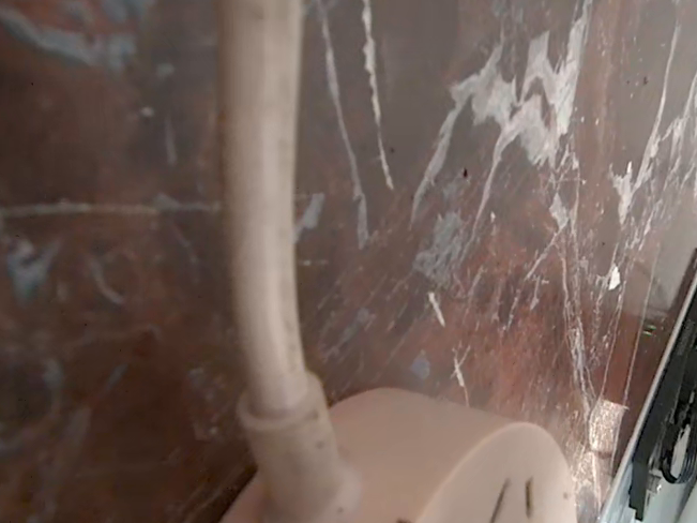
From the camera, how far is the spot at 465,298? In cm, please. 15.8 cm.
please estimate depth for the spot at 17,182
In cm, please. 7.1 cm.
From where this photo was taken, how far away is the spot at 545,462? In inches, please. 5.0 in.
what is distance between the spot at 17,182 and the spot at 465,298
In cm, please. 10.4 cm.
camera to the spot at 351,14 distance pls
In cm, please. 10.5 cm.
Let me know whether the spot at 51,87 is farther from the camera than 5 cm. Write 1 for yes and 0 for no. 1
